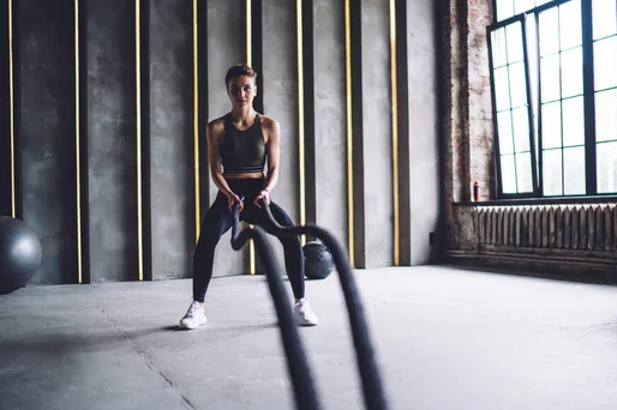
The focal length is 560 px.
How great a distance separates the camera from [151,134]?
5831 millimetres

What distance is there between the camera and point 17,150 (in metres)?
5.43

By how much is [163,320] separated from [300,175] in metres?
3.25

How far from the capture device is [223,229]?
3253mm

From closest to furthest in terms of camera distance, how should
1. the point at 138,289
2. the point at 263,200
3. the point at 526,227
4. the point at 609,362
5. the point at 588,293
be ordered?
1. the point at 609,362
2. the point at 263,200
3. the point at 588,293
4. the point at 138,289
5. the point at 526,227

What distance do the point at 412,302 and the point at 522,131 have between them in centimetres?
354

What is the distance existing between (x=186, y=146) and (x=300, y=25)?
198cm

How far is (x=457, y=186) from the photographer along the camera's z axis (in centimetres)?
699

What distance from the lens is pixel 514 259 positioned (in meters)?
6.19

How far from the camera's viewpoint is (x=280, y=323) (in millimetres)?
1036

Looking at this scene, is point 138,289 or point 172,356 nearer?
point 172,356

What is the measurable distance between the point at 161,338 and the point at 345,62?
184 inches

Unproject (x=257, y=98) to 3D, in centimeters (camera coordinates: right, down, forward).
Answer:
(-56, -118, 628)

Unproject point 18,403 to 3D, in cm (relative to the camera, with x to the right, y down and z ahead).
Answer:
(-96, 66, 188)

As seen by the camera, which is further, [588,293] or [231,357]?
[588,293]

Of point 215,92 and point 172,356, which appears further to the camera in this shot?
point 215,92

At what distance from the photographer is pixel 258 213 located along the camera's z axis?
2534 millimetres

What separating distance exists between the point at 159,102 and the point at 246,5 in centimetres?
149

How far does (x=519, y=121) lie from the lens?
261 inches

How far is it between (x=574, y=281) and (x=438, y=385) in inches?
142

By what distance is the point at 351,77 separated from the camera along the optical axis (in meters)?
6.79

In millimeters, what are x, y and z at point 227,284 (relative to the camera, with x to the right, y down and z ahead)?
(-764, 755, 5322)

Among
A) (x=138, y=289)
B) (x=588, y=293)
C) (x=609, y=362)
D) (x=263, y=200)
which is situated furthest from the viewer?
(x=138, y=289)
